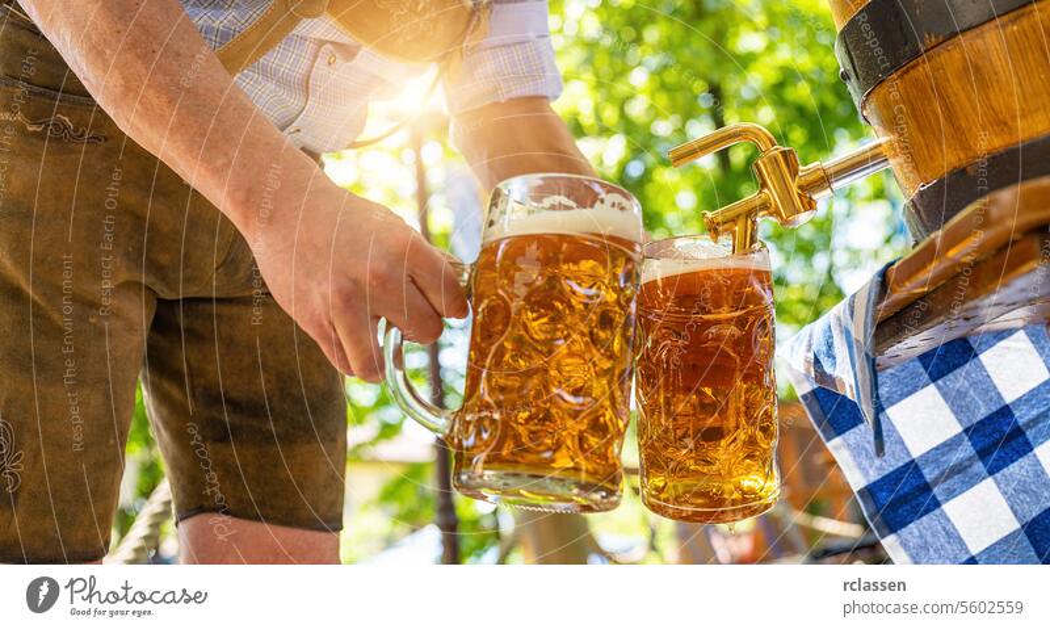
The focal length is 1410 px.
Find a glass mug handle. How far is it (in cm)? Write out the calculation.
Location: (402, 380)
Endpoints: (410, 416), (450, 260)
Span in pixels = √((450 - 410)² + (416 - 260)²) = 161 px
Physical span ≈ 9.9 cm
Distance = focal length · physical span / span in pixels = 1410 · 9.9 / 161 = 86.7 cm
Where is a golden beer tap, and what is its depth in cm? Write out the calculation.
Location: (776, 180)
Endpoints: (673, 164), (889, 164)
Span in pixels = 889 - 673 = 216 px
Physical span ≈ 13.3 cm
Distance = focal length · physical span / span in pixels = 1410 · 13.3 / 216 = 86.8 cm
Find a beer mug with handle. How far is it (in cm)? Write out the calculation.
Location: (544, 348)
Endpoints: (520, 506), (570, 175)
Span in pixels = √((570 - 520)² + (506 - 175)²) = 335 px
Physical span ≈ 19.6 cm
Distance = focal length · physical span / span in pixels = 1410 · 19.6 / 335 = 82.5 cm
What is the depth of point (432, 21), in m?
1.164
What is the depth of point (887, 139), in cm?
87.1
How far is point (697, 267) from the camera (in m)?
0.867
